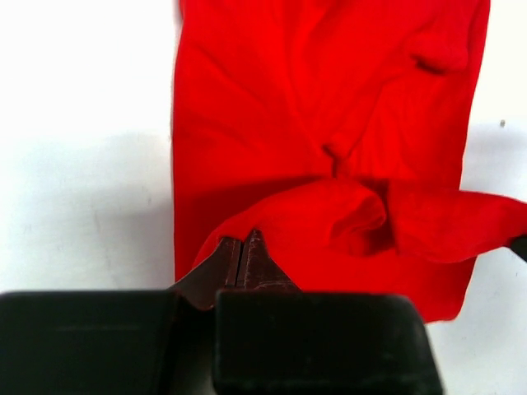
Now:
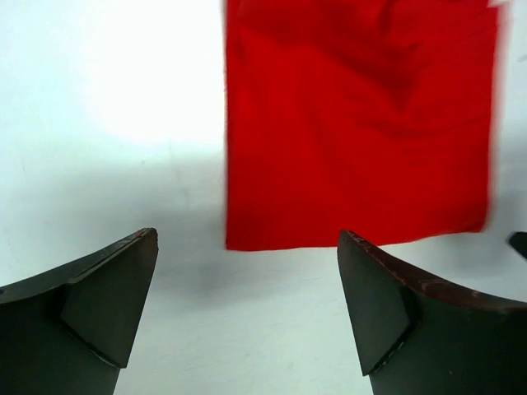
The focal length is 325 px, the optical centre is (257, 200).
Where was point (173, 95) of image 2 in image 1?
[107, 174]
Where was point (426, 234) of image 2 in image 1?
hidden
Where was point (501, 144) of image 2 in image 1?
hidden
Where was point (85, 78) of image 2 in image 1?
out of view
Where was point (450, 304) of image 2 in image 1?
on the gripper
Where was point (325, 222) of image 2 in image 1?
hidden
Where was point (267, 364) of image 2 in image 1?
out of view
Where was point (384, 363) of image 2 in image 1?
on the gripper
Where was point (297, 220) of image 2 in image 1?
hidden
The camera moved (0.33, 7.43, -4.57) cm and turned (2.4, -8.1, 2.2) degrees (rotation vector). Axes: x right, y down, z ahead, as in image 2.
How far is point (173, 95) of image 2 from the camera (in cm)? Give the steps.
Same point in image 1: (107, 174)
Lens distortion: small
With the camera's turn undone = (107, 174) rotated by (-2.4, 8.1, -2.2) degrees = (159, 193)
Disparity in y = 193 − 95 = 98 px
Pixels from centre = 193 − 200 = -7 px
Depth = (focal length × move down − pixels from centre × move ahead) ÷ disparity = (325 × 7.43 − (-7) × (-4.57)) ÷ 98 = (2414.75 − 31.99) ÷ 98 = 2382.76 ÷ 98 = 24.3 cm
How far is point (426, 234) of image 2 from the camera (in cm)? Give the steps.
Same point in image 1: hidden, so can't triangulate
Estimated depth ≈ 31.5 cm
